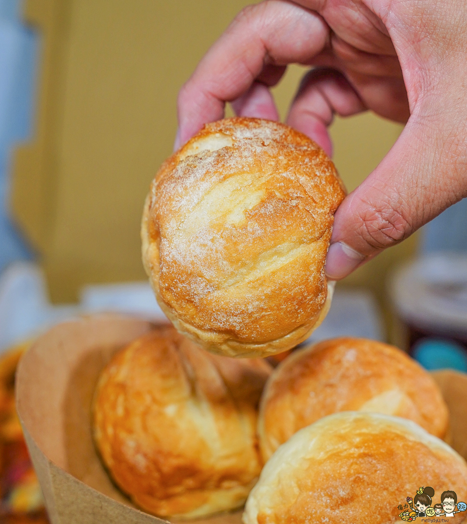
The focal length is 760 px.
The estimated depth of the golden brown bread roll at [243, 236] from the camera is 0.218 m.
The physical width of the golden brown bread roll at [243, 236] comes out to 0.070 m.
